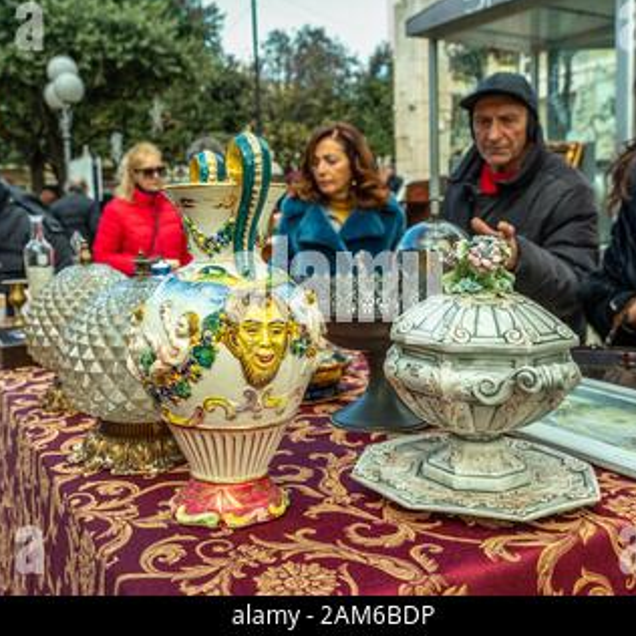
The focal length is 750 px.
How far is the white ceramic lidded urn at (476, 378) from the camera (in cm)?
91.2
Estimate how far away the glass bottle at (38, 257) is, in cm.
227.5
